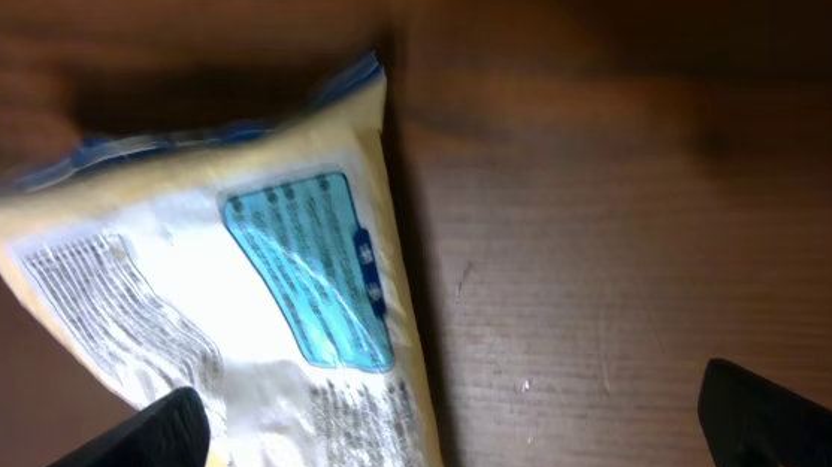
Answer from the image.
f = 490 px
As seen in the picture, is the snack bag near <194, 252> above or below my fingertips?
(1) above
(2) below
(1) above
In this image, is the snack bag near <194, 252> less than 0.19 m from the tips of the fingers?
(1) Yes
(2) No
(1) Yes
